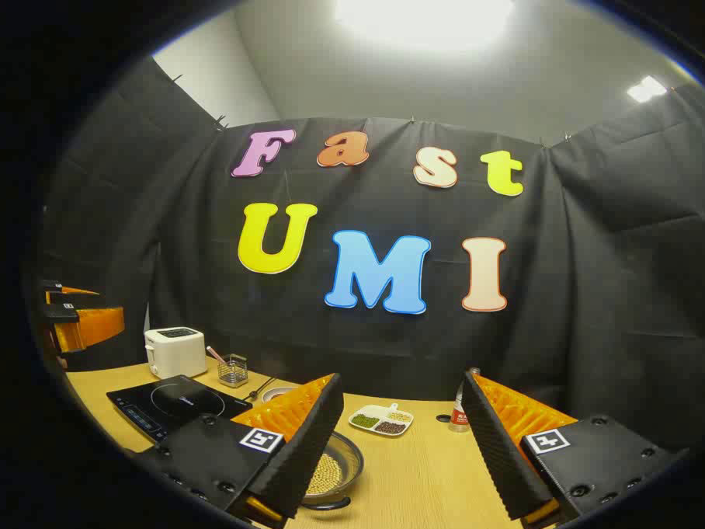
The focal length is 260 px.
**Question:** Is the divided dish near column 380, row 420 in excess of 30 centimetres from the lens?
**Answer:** yes

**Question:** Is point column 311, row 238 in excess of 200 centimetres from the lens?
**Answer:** no

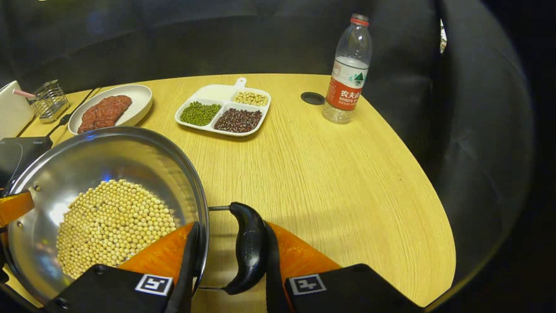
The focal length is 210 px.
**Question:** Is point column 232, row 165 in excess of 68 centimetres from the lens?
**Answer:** no

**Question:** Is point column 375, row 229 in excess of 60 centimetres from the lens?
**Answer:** no

